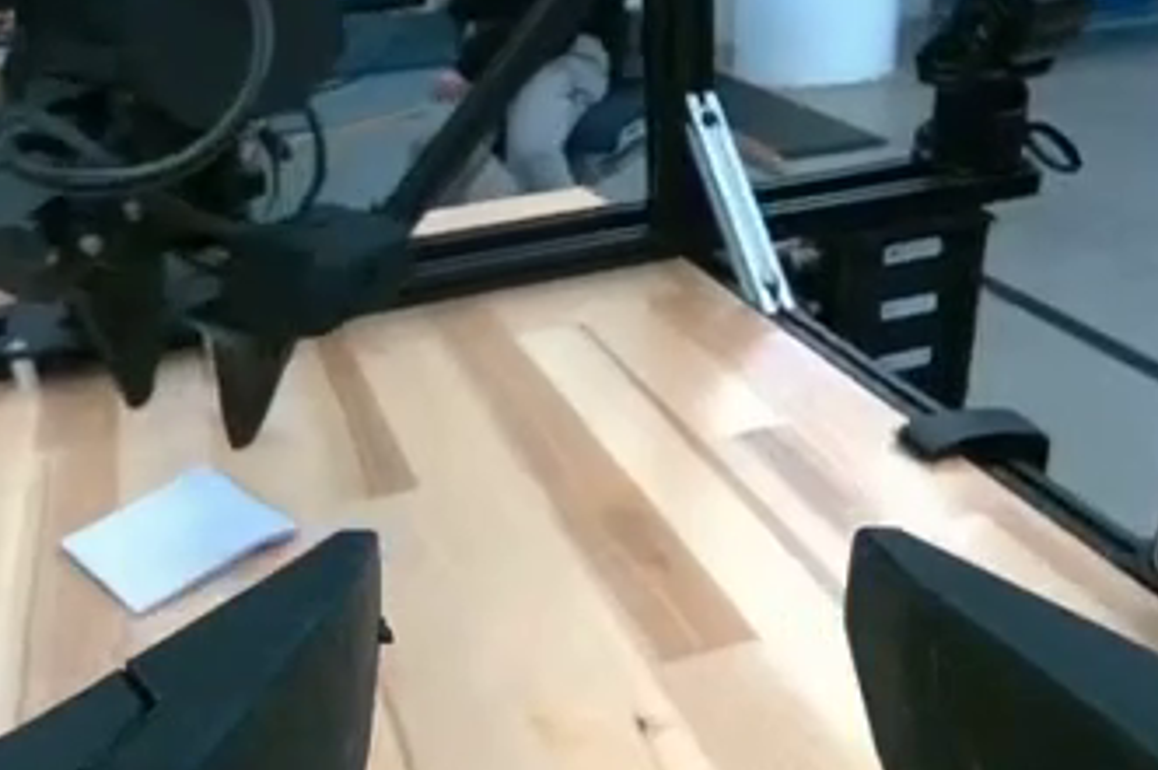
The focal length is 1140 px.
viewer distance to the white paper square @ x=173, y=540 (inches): 19
